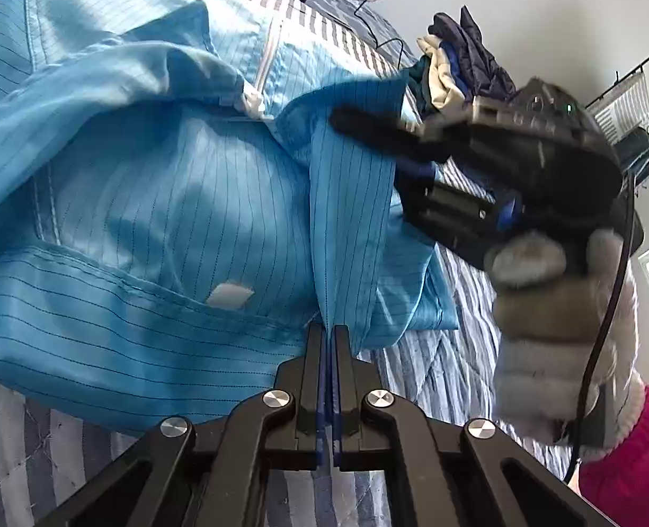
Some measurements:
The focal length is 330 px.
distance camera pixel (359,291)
137 mm
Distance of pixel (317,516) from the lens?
108 mm
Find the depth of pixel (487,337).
274 mm
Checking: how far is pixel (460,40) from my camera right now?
396 mm
